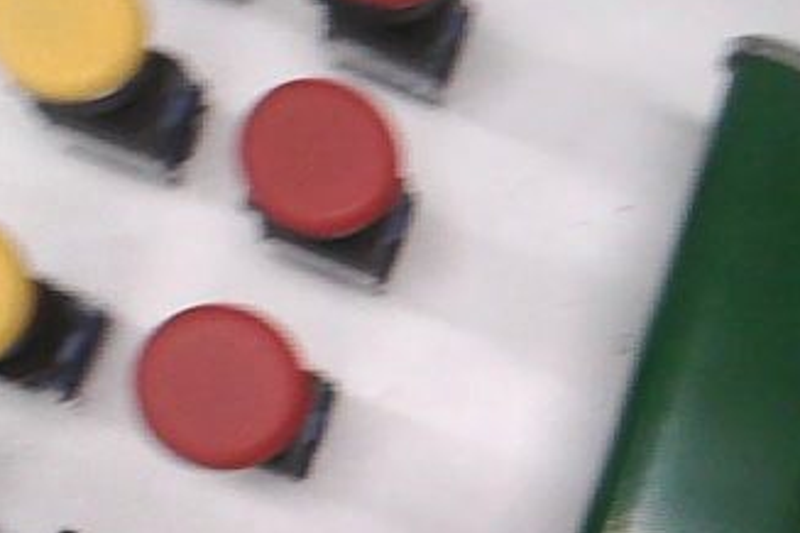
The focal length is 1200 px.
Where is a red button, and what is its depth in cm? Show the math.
Pixel: (221, 377)
Edge pixels: (161, 328), (283, 449)
Span in pixels = sqrt((283 - 161)**2 + (449 - 328)**2) = 172 px
Physical span ~ 3.8 cm
Distance from the camera = focal length * physical span / span in pixels = 1200 * 3.8 / 172 = 26.5 cm
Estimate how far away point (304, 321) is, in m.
0.343
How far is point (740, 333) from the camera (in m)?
0.282
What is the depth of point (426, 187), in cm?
35.2
